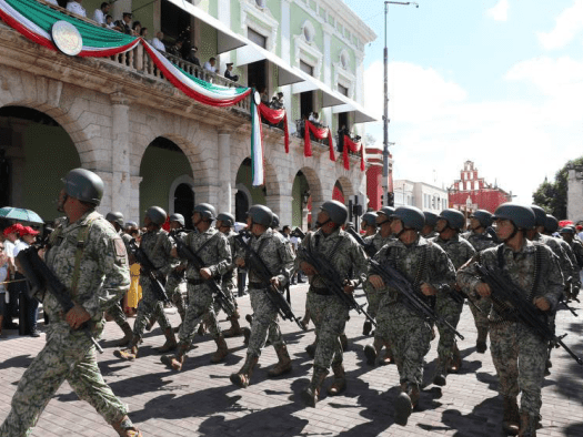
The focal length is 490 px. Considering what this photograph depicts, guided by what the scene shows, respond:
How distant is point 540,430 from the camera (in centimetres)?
429

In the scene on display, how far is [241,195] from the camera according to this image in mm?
20743

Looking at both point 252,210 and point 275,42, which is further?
point 275,42

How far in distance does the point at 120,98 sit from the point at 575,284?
1013 centimetres

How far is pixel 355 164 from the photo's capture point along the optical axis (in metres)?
24.5

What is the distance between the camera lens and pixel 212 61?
16.4 metres

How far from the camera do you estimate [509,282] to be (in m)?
3.92

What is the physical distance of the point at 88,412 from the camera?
417cm

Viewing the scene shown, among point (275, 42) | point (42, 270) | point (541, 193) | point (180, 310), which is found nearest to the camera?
point (42, 270)

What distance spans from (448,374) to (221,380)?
263 cm

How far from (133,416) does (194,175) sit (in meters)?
11.8

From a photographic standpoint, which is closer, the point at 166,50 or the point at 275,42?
the point at 166,50

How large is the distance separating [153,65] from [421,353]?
10789mm

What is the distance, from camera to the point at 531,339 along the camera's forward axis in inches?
152

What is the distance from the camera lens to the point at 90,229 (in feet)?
9.83

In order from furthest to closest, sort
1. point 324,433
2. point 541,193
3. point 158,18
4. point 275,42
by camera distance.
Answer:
point 541,193 → point 275,42 → point 158,18 → point 324,433

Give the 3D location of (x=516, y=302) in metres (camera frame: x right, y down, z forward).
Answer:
(1.64, 0.62, 3.85)

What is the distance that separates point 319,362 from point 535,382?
5.79 ft

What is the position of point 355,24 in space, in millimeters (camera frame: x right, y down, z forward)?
(3239, -10094, 26405)

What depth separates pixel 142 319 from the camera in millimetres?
6343

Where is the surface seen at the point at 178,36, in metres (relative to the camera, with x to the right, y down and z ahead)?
(-3.77, -6.03, 15.97)

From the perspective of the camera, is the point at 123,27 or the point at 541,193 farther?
the point at 541,193

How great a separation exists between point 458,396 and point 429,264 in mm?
1457
